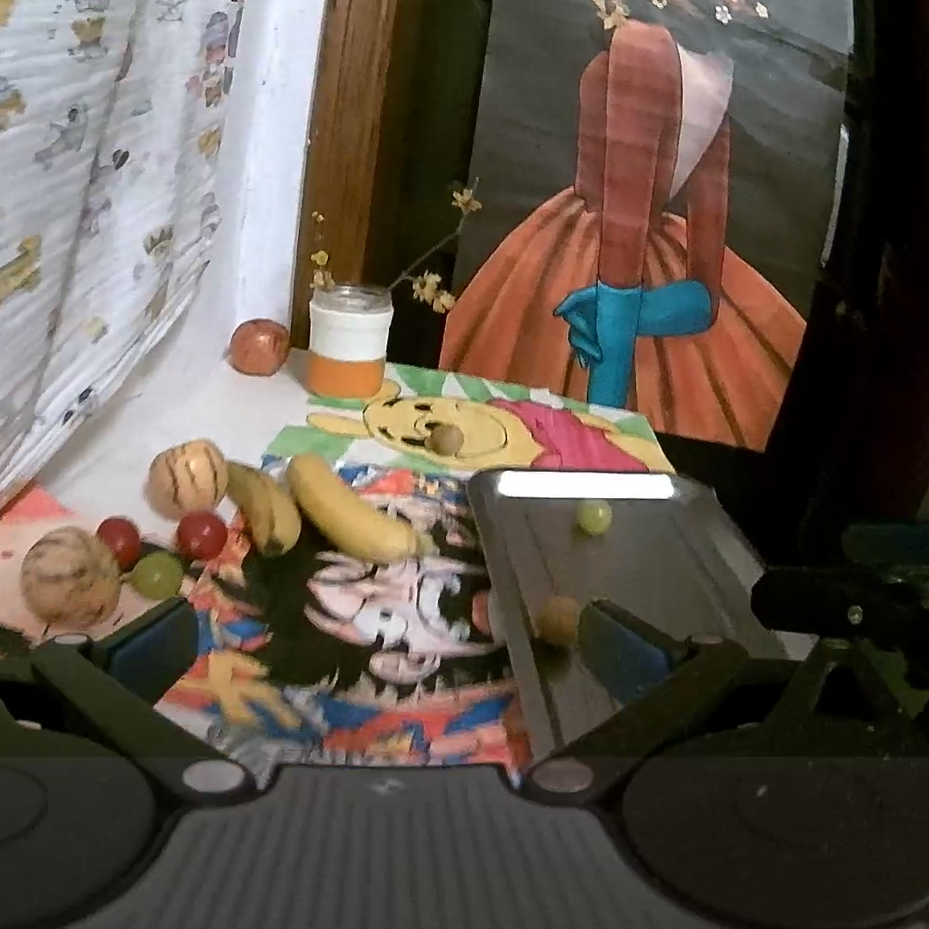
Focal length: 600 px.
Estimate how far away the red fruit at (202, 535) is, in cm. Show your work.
Real size ≈ 2.9 cm
Edge pixels: (202, 511), (202, 560)
Size in the image = 560 − 511 = 49 px
Depth = focal length × real size ÷ size in the image = 600 × 2.9 ÷ 49 = 35.5 cm
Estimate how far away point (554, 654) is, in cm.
29.8
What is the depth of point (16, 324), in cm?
26.9
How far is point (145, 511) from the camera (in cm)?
37.7
